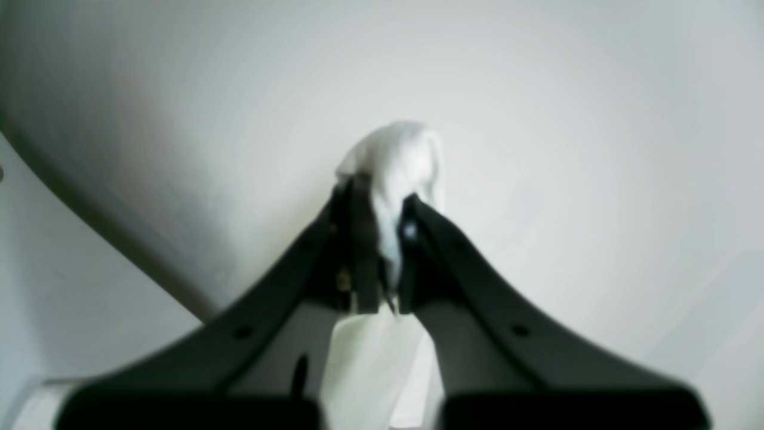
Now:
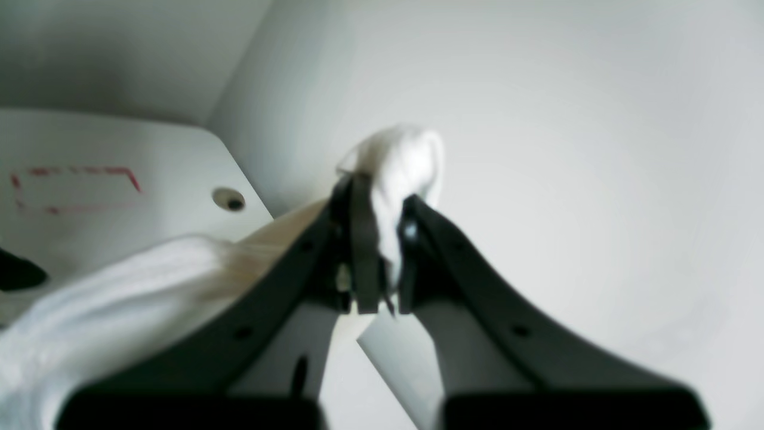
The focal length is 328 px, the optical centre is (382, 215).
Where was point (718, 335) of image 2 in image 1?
[530, 218]
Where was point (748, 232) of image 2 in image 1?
[544, 107]
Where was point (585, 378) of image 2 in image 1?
on the gripper
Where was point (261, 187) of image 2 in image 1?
[36, 147]
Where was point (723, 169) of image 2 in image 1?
[514, 41]
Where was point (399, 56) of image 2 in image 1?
out of view
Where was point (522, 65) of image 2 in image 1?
out of view
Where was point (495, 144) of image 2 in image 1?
[291, 45]
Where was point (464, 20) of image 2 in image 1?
out of view
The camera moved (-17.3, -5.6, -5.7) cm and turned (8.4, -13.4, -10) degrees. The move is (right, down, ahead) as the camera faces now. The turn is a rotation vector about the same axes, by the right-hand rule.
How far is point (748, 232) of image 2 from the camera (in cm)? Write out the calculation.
Match in image 1: (544, 107)
Lens distortion: too large to triangulate
Depth: about 43.1 cm
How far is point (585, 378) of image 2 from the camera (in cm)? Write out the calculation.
Match in image 1: it moves with the camera, so can't triangulate
Depth: about 4.8 cm
